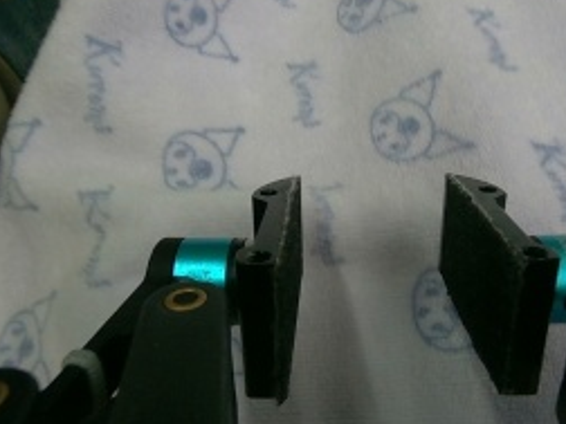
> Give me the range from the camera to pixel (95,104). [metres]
Around 0.140 m.
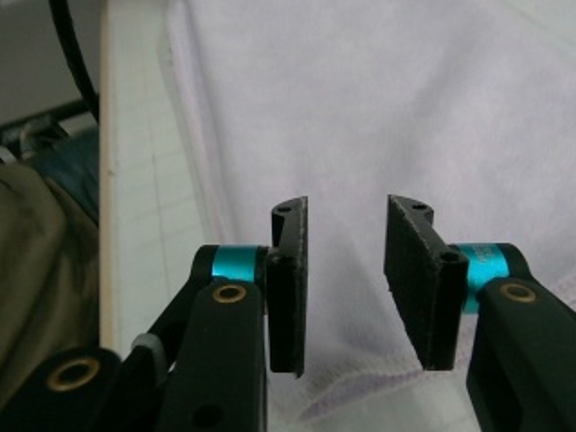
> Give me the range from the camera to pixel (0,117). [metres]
Around 1.346 m.
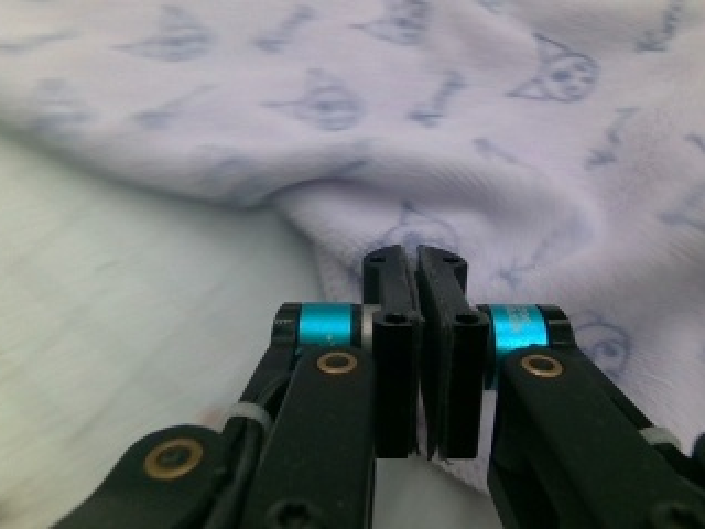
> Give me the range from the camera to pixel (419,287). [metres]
Around 0.097 m.
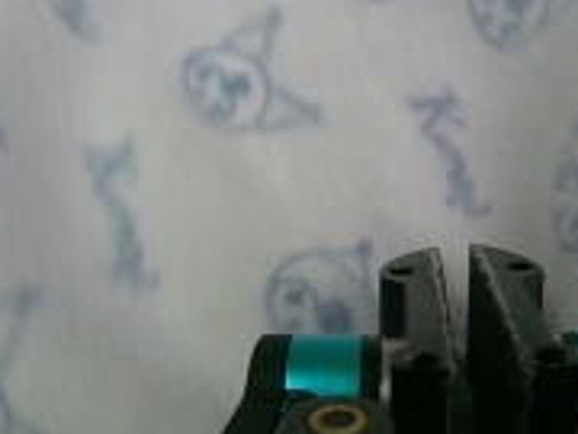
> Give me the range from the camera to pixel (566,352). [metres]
Around 0.074 m.
